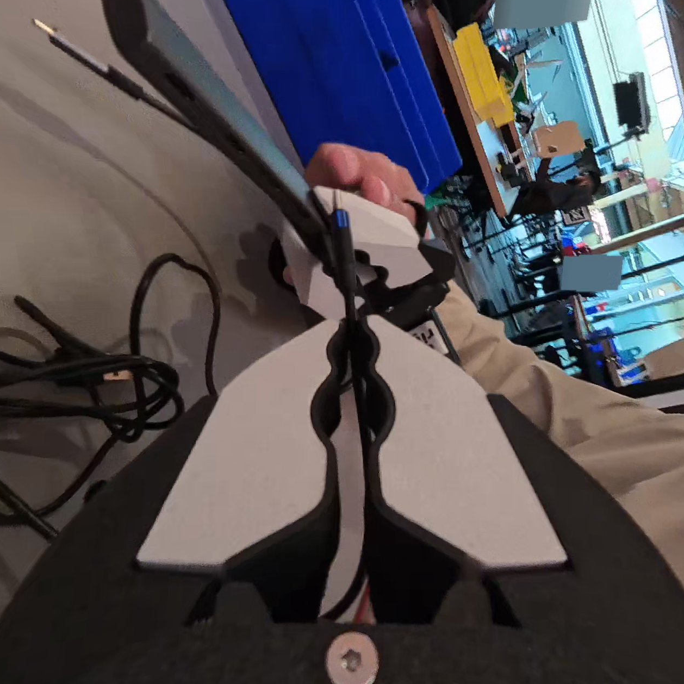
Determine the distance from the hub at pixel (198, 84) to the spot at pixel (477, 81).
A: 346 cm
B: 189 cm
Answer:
B
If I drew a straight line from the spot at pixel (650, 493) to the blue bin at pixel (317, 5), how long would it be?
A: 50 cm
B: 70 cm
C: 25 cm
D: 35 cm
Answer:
A
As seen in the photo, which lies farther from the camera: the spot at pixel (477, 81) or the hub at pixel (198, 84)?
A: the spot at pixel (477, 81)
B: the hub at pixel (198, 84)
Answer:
A
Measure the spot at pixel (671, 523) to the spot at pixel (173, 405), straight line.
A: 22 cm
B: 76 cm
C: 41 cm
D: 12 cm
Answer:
C
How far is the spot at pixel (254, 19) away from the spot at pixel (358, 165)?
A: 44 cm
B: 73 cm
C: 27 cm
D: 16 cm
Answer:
C
